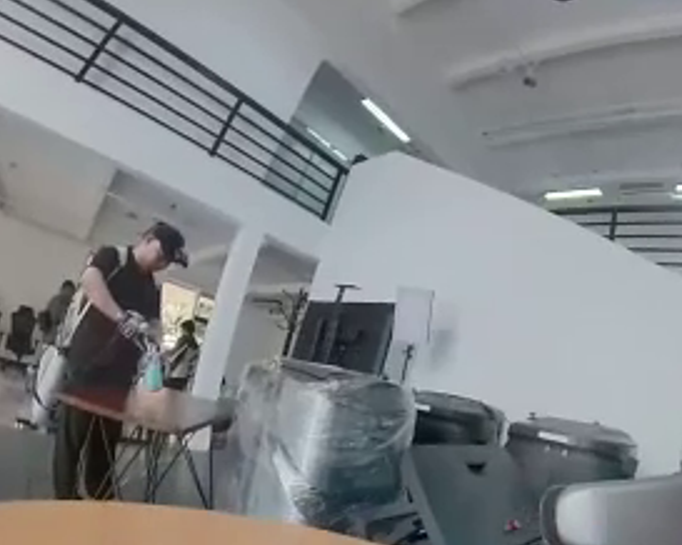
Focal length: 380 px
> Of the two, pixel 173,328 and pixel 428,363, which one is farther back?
I think pixel 173,328.
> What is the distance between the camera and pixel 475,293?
11.1 feet.
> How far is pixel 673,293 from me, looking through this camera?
6.6 feet.
